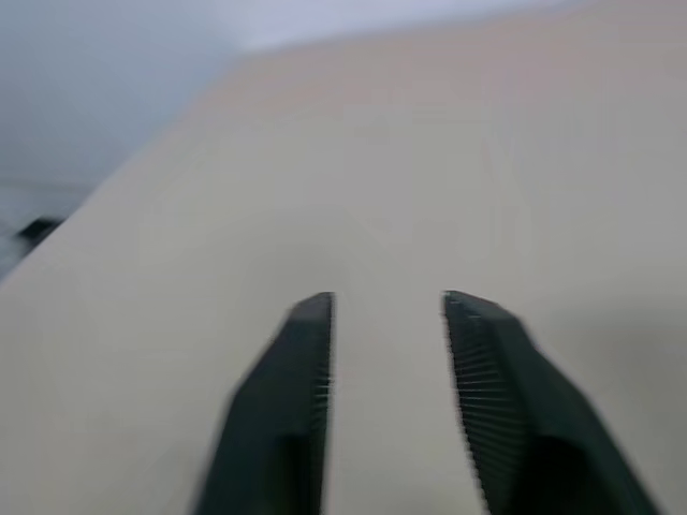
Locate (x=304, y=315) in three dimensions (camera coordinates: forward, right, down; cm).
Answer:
(8.1, -0.6, 1.1)

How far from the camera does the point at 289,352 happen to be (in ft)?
0.233

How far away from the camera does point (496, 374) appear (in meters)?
0.070

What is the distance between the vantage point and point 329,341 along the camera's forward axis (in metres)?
0.081

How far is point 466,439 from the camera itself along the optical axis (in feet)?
0.272

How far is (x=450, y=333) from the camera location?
9.4cm

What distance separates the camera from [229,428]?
62 mm

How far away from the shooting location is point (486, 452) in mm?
73

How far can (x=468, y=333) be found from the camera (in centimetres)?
8.3

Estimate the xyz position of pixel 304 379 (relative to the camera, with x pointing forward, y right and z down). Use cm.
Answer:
(6.6, -0.5, 1.9)

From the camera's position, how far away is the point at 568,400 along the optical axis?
6.3 cm
